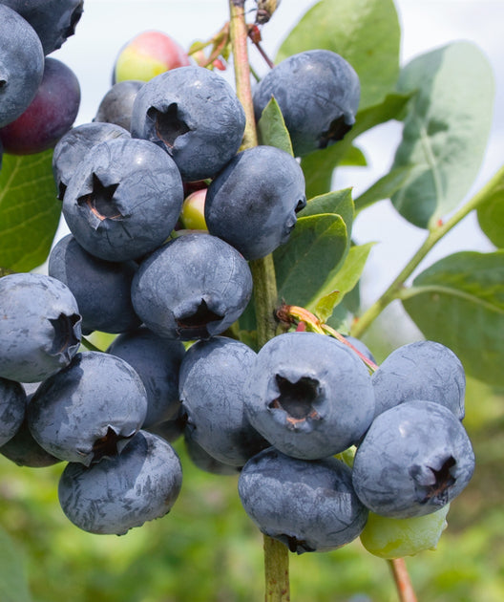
A grasp on the blueberry at pixel [309, 395] requires a jaw opening of about 0.016 meters.
The segment joining the broad green leaf at pixel [444, 129] and the blueberry at pixel [309, 395] has a length of 0.085 meters.
From the look of it, the broad green leaf at pixel [444, 129] is 0.193 meters from the camera.
The camera depth at the blueberry at pixel [309, 395] is 0.125 meters.
